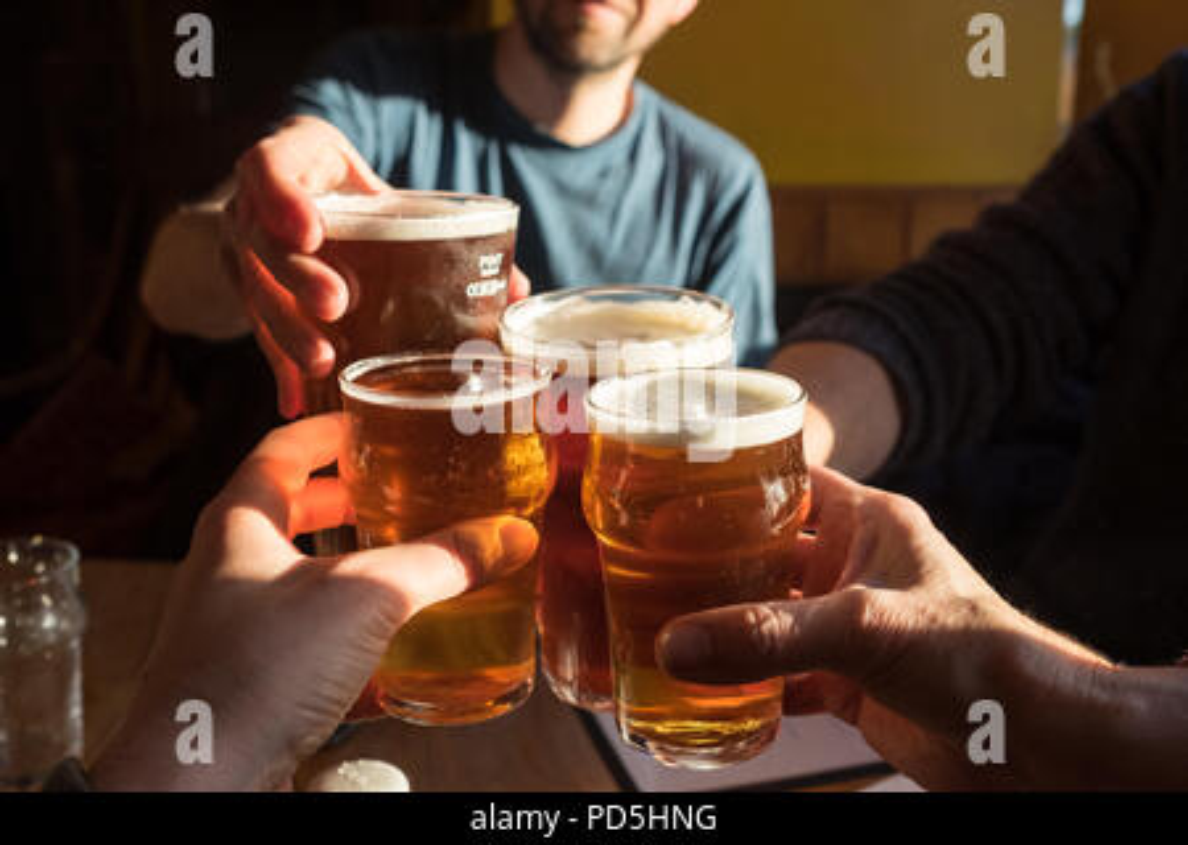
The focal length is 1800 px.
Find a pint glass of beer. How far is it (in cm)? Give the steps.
Position in the image: (587, 360)
Opposite edges: (555, 693), (624, 286)
Size in the image = √((624 - 555)² + (693 - 286)²) = 413 px
Actual size ≈ 15.0 cm
Distance from the camera = focal length · actual size / size in the image = 1800 · 15.0 / 413 = 65.4 cm
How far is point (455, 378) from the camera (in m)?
0.624
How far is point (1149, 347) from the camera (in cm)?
93.7
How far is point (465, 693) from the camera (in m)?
0.647
